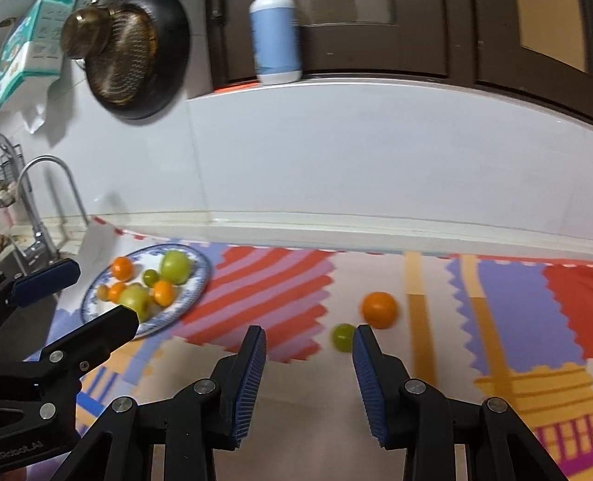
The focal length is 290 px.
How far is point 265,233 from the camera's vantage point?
0.433 meters

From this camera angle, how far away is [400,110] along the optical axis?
0.308 meters

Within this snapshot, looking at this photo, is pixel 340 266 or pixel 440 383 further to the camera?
pixel 340 266

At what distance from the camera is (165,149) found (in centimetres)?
41.3

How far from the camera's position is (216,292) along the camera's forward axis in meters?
0.373

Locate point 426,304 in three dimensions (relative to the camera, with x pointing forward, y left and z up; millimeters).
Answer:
(317, -159, -77)

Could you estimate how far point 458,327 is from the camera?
0.914 ft

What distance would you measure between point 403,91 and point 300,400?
14.03 inches

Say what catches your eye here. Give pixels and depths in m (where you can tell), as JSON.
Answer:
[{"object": "blue-and-white plate", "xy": [201, 283], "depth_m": 0.373}, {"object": "pump bottle", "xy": [274, 37], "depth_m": 0.298}, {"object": "curved tap", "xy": [76, 188]}, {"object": "patterned cloth", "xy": [513, 308], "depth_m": 0.284}, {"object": "small green fruit", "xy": [343, 337], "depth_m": 0.267}, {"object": "dark pan", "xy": [138, 59], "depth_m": 0.292}]

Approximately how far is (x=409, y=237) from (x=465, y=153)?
0.143 meters

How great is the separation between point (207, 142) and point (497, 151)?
40.6 centimetres

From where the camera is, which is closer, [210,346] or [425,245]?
[210,346]

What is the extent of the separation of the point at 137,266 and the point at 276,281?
0.834 ft

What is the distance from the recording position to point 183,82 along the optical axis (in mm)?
346

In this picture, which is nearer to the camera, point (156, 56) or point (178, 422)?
point (178, 422)

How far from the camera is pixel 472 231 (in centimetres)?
35.9

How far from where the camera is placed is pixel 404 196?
36.6 cm

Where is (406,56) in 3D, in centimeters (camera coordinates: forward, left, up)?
(32.0, -15.0, 26.4)
